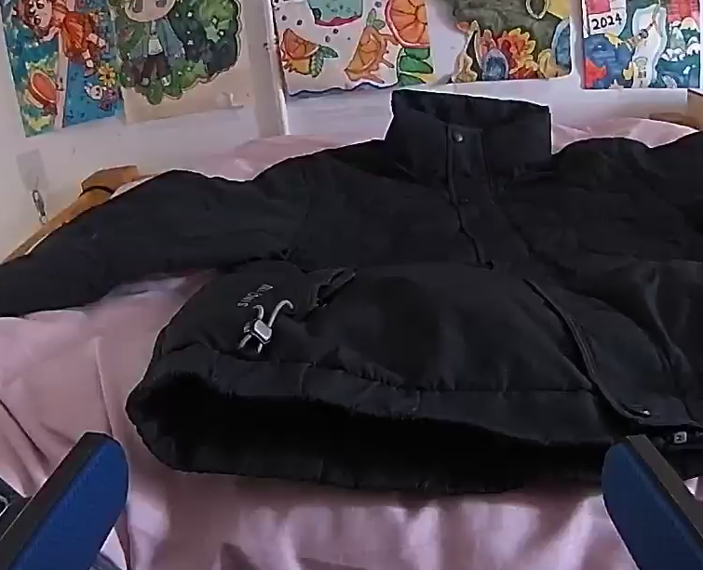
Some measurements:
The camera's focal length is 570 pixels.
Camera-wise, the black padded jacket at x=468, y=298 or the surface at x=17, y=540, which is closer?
surface at x=17, y=540
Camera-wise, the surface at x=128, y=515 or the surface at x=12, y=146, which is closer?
surface at x=128, y=515
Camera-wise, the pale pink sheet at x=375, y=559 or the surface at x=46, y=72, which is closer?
pale pink sheet at x=375, y=559
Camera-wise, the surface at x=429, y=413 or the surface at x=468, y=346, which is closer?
surface at x=429, y=413
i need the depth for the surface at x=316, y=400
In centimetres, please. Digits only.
23.1
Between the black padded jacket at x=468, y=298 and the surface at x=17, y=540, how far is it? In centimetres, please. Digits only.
26.9
